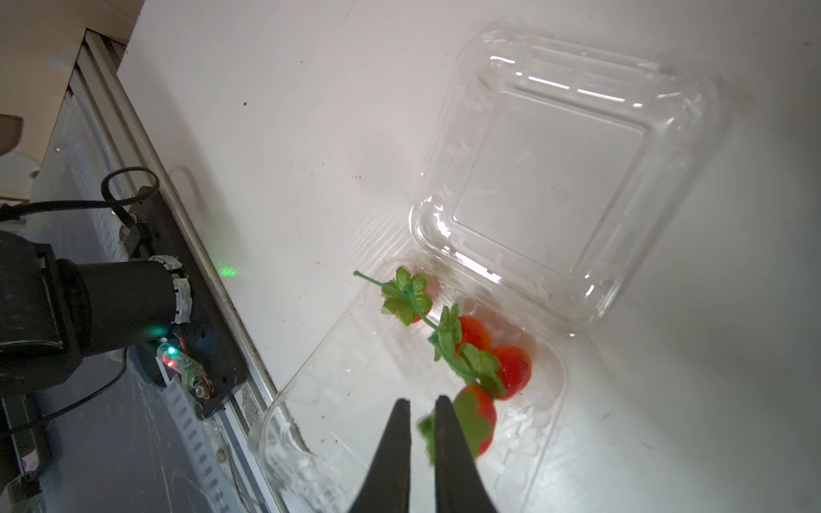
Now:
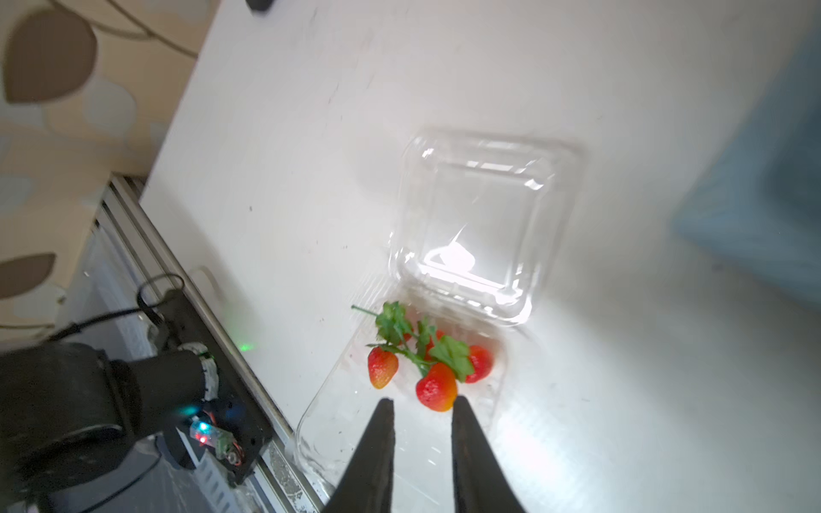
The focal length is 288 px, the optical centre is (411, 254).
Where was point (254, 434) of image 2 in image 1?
[226, 372]
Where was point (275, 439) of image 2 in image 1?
[249, 381]
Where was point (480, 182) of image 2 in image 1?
[567, 120]
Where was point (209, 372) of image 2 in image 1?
[181, 294]
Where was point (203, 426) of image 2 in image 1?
[171, 350]
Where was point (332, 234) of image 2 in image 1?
[343, 157]
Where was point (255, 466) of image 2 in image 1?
[226, 402]
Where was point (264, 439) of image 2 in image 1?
[237, 379]
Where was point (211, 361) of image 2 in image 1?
[184, 280]
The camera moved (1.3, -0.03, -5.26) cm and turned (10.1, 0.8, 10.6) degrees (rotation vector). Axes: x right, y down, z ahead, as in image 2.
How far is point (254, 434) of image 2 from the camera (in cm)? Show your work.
Same point in image 1: (226, 372)
Lens distortion: small, but non-square pixels can throw off triangulation
Estimated depth ~ 25.8 cm
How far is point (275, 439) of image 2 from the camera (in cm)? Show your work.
Same point in image 1: (249, 381)
Lens distortion: small, but non-square pixels can throw off triangulation
Estimated depth ~ 26.2 cm
